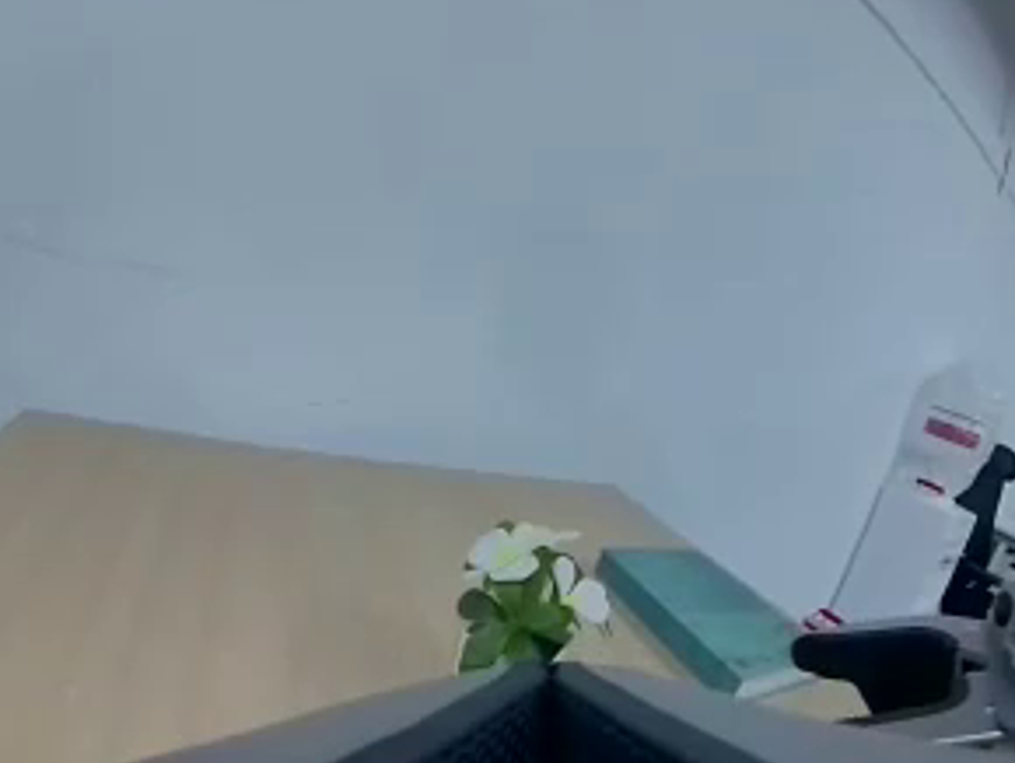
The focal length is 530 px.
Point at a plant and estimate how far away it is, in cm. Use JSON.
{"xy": [526, 589], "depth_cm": 32.7}
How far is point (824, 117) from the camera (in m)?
1.079
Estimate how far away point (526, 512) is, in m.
0.803
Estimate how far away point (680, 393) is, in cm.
111.7
